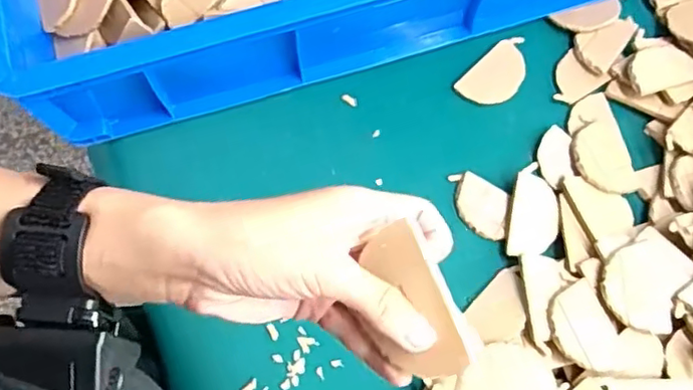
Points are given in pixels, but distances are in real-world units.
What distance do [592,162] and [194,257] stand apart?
0.382 meters

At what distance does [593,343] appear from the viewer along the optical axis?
0.448 metres

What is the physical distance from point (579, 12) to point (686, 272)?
0.259m

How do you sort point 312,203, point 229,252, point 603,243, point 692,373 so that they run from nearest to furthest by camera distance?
point 229,252
point 312,203
point 692,373
point 603,243

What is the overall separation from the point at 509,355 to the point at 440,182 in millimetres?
155

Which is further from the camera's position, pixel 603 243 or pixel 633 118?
pixel 633 118

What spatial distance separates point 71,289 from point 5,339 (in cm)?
4.1

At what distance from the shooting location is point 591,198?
0.504m

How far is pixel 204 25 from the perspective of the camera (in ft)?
1.423

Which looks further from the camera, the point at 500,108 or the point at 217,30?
the point at 500,108

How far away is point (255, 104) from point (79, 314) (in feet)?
1.004

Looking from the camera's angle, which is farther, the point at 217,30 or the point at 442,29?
the point at 442,29

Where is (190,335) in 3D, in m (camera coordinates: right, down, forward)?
(-0.124, 0.112, 0.480)

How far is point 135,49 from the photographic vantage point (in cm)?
42.7

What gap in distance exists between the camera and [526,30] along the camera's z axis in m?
0.560

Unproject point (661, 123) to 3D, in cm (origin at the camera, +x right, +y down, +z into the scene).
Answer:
(27.8, -6.3, 53.1)

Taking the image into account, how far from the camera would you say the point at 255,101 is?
54.2cm

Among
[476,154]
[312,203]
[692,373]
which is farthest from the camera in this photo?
[476,154]

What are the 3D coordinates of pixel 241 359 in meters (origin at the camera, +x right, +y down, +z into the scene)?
(-0.083, 0.130, 0.476)

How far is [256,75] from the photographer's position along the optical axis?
530mm

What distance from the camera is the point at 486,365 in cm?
45.2

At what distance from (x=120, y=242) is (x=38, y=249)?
0.114 feet

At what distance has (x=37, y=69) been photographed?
16.54 inches
